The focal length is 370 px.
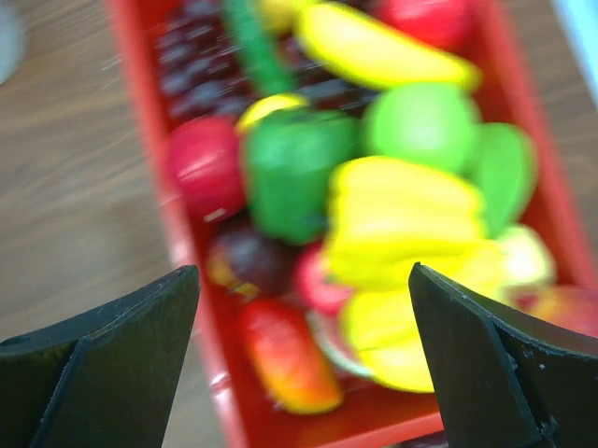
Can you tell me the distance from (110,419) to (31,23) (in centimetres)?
47.0

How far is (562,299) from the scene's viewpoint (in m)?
0.23

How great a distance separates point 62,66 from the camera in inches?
14.97

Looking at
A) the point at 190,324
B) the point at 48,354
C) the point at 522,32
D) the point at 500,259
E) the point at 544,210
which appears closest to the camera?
the point at 48,354

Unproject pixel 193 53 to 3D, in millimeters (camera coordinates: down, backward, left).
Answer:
(-151, -312, 96)

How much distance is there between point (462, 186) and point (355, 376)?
0.20 meters

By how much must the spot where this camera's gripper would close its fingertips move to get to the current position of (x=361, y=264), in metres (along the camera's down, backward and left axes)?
(0.002, -0.058, -0.032)

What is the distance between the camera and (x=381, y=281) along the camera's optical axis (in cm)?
22.3

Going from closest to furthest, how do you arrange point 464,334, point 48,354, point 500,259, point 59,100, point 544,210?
point 48,354, point 464,334, point 500,259, point 544,210, point 59,100

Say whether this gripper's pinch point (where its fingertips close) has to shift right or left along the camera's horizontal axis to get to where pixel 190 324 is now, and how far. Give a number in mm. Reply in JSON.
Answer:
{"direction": "left", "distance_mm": 43}

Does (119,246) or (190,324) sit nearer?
(190,324)

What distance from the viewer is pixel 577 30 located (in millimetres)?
350

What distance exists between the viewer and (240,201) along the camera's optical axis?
0.26 meters

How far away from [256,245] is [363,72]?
0.487 ft

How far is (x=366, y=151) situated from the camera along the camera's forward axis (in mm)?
259

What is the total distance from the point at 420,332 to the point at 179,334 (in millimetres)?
87

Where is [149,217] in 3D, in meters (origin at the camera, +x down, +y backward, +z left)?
(-0.013, -0.364, 0.157)

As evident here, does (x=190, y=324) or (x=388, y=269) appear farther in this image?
(x=388, y=269)

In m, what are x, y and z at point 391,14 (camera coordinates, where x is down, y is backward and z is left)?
(-0.161, -0.272, -0.064)

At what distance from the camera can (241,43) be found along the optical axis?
312 mm

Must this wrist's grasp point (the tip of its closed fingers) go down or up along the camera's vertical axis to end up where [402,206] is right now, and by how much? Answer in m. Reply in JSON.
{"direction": "up", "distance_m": 0.030}

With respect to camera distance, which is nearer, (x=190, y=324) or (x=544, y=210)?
(x=190, y=324)

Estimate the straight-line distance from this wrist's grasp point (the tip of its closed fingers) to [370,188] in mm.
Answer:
76

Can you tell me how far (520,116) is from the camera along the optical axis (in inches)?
10.67

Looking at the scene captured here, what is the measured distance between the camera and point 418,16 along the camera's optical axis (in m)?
0.27

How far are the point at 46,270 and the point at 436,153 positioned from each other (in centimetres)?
38.2
